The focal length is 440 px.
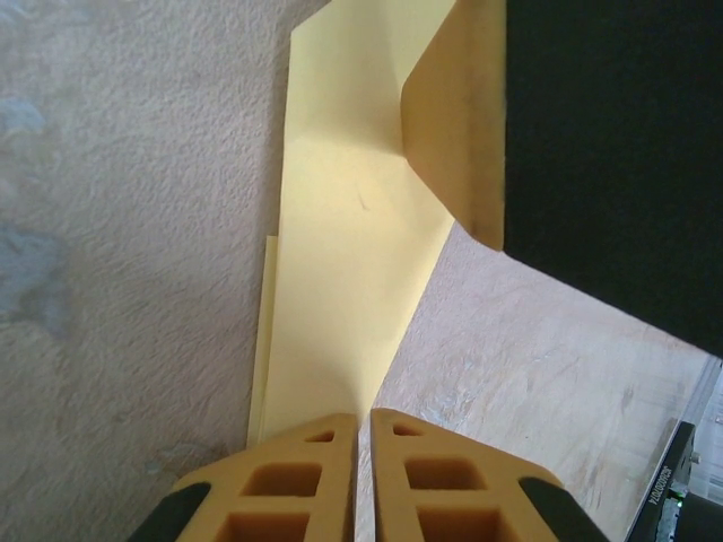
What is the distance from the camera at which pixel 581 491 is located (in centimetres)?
22.7

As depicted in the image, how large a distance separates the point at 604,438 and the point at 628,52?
257mm

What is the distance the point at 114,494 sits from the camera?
0.216 feet

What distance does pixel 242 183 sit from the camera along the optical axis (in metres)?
0.074

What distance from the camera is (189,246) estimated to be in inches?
2.71

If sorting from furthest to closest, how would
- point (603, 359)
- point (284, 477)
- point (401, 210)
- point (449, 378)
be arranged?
point (603, 359) > point (449, 378) > point (401, 210) > point (284, 477)

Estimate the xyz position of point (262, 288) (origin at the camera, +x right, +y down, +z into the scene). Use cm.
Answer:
(-1.7, 0.4, 7.9)

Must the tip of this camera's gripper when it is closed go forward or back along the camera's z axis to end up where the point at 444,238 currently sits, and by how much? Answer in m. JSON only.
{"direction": "forward", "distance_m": 0.018}

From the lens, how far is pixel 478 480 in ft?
0.217

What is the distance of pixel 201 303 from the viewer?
72 millimetres

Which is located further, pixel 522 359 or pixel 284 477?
pixel 522 359

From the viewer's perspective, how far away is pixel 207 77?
67 mm

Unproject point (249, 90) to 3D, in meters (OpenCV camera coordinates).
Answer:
(-0.018, -0.029, 0.072)

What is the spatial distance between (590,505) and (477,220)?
9.93 inches

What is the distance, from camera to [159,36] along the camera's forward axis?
0.062 meters

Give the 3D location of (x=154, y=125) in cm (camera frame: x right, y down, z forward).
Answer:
(-2.9, -2.1, 6.3)

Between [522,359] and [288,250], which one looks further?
[522,359]

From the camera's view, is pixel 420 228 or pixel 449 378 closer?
pixel 420 228

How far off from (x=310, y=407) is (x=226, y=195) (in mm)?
44

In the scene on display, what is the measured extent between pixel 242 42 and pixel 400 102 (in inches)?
1.38

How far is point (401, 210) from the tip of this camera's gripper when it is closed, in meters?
0.048

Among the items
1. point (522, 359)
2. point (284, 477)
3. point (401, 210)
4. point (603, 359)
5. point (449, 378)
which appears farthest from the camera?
point (603, 359)

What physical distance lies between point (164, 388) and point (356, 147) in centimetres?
5.5

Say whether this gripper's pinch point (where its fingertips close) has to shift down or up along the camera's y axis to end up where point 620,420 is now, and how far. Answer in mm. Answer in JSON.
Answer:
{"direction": "down", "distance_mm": 57}

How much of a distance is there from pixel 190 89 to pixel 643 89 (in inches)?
2.32

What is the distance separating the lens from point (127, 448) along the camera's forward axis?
0.066 meters

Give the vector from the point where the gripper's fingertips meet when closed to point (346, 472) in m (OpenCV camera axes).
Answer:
(-0.002, -0.003, -0.027)
